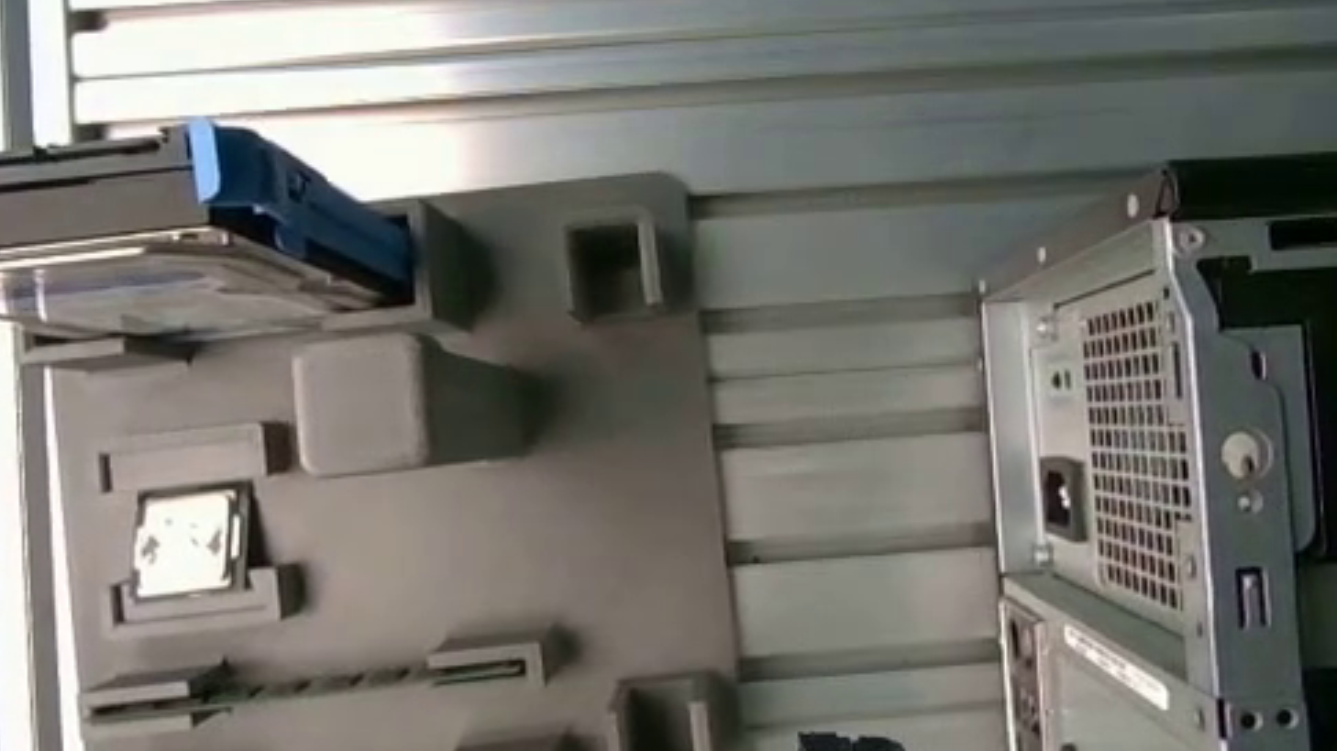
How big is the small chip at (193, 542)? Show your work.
Actual size ≈ 3.4 cm
Endpoints: (136, 547), (243, 538)
Size in pixels = √((243 - 136)² + (547 - 538)²) = 107 px
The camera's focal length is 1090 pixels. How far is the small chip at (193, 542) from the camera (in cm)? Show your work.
Distance from the camera = focal length × actual size / size in pixels = 1090 × 3.4 / 107 = 34.6 cm
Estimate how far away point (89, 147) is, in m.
0.217
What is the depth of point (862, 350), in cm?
37.4
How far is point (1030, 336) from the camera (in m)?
0.360
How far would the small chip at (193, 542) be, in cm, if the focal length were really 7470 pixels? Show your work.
Distance from the camera = focal length × actual size / size in pixels = 7470 × 3.4 / 107 = 237.4 cm
